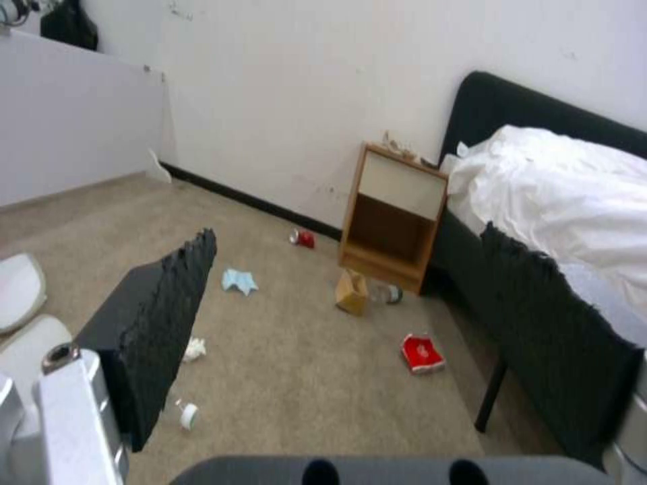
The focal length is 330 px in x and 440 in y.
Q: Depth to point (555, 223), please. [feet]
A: Roughly 2.4 feet
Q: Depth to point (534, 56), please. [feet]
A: Roughly 5.2 feet
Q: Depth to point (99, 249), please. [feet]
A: Roughly 3.3 feet
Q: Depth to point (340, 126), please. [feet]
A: Roughly 5.6 feet
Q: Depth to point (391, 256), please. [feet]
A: Roughly 5.3 feet
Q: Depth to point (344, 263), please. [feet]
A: Roughly 5.0 feet
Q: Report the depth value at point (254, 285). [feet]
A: Roughly 3.7 feet
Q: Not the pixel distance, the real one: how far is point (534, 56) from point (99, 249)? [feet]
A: Roughly 6.4 feet
